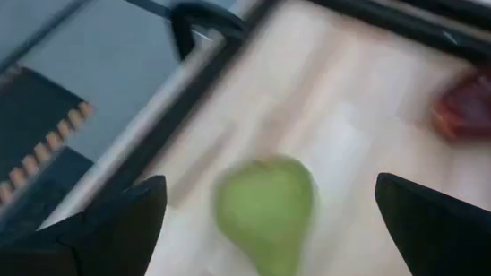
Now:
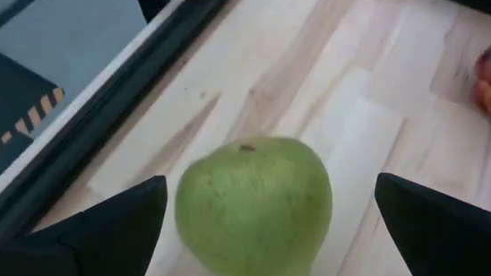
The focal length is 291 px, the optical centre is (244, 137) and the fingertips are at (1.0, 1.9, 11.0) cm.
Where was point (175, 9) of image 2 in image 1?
[202, 58]
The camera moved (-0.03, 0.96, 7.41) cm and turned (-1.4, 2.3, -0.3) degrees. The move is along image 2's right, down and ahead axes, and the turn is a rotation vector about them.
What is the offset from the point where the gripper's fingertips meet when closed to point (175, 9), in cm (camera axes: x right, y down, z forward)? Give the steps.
Same point in image 1: (202, 58)
Lens distortion: small
Corrected for the turn = (202, 58) rotated by (1.4, -2.3, 0.3) degrees = (190, 50)
Disparity in y = 50 - 9 = 41 px
Pixels from centre = 50 - 137 = -87 px
Depth = (focal length · move down - pixels from centre · move ahead) / disparity = (291 · 0.96 - (-87) · 7.41) / 41 = (279.36 - (-644.67)) / 41 = 924.03 / 41 = 22.5 cm
Right of the camera = (x - centre x) · depth / focal length = (175 - 244) · 22.5 / 291 = -5.3 cm
Down from the camera = (y - centre y) · depth / focal length = (9 - 137) · 22.5 / 291 = -9.9 cm
Offset = (right, down, depth) - fingertips = (-5.3, -9.9, 22.5) - (1.0, 1.9, 11.0) = (-6.3, -11.8, 11.5) cm
Between the fingers? no
